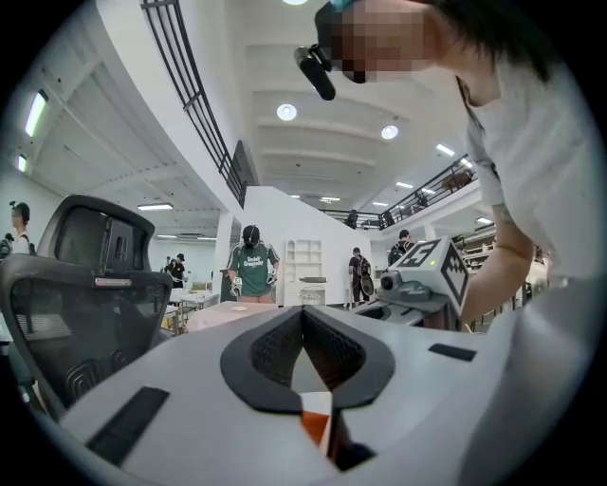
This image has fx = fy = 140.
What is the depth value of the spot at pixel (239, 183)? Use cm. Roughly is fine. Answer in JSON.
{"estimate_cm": 379}
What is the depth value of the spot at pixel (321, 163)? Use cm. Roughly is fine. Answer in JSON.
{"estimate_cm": 517}
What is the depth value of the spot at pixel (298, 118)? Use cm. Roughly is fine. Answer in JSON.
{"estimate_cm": 346}
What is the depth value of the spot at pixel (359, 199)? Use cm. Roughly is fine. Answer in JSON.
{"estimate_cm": 650}
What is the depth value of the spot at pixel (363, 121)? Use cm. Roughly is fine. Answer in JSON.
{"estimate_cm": 339}
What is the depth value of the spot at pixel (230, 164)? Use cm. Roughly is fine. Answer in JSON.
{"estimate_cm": 307}
